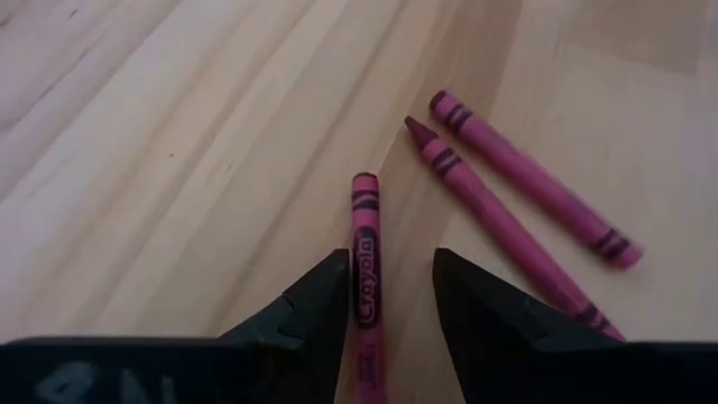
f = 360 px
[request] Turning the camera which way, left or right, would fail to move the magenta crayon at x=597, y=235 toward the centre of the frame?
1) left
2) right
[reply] 1
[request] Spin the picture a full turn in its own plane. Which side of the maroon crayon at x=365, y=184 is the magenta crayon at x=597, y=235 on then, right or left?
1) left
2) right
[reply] 2
